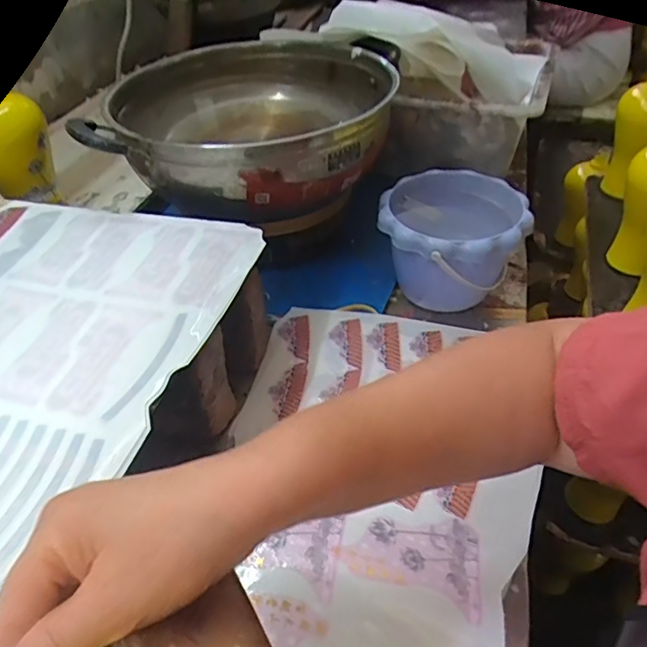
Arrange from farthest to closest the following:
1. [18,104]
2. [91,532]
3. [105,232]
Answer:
1. [18,104]
2. [105,232]
3. [91,532]

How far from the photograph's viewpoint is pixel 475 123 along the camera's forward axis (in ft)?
2.394

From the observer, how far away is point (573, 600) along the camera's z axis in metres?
0.873

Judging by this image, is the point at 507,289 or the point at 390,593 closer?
the point at 390,593

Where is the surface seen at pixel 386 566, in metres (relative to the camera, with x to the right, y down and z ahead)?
(0.046, 0.177, 0.394)

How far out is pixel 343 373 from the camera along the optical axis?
561 mm

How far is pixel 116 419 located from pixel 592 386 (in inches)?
11.60

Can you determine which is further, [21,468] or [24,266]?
[24,266]

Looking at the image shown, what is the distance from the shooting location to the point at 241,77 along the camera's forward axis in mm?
733

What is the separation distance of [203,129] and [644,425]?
578 mm

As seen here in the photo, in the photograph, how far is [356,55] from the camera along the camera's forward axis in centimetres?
67.5

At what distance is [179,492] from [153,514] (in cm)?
1.3

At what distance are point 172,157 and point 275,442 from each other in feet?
1.250

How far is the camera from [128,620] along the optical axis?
0.669ft

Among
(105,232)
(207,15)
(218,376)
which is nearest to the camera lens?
(218,376)

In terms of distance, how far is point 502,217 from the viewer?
60.8 centimetres

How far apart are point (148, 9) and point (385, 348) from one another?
101.8 centimetres

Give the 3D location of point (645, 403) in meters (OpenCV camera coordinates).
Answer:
(0.154, 0.038, 0.261)

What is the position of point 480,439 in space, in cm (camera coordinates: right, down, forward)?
(8.4, 6.3, 29.3)

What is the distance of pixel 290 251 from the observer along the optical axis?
0.653 m

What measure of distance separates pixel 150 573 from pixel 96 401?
7.82 inches

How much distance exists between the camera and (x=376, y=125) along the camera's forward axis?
567 mm

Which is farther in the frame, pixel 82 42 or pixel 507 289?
pixel 82 42
